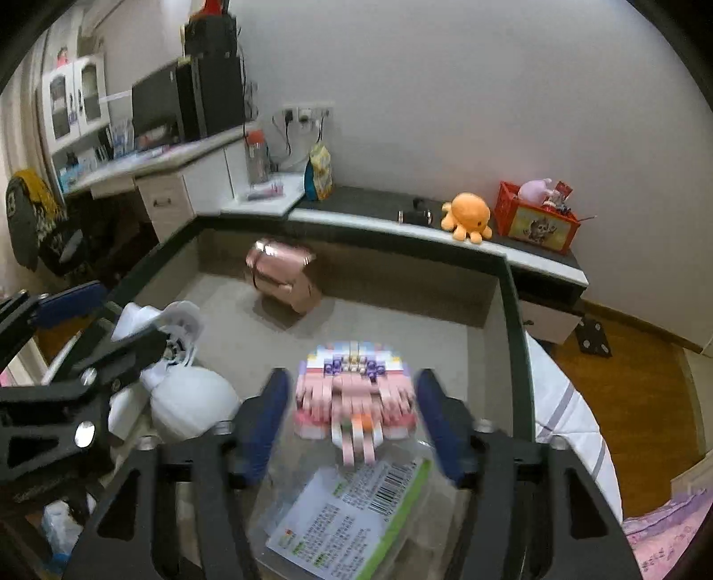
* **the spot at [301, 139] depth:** 105.5 cm
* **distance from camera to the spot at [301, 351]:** 18.7 cm
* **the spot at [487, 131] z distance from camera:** 82.1 cm
